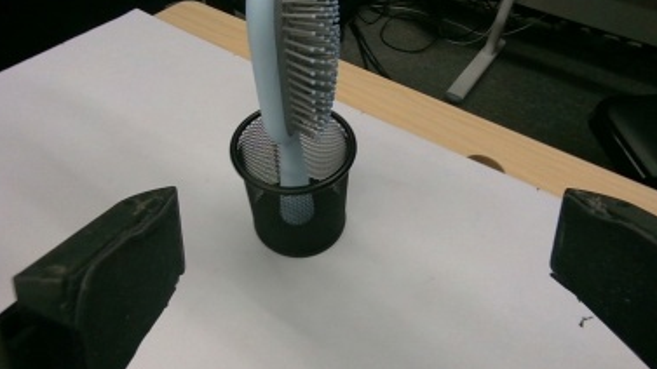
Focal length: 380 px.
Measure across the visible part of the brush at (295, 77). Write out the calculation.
Real size ≈ 4.3 cm
Edges: (255, 77), (335, 77)
Size in the image = 335 - 255 = 80 px
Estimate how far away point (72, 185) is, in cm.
36.3
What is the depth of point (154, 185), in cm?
36.7
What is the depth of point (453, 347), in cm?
28.1
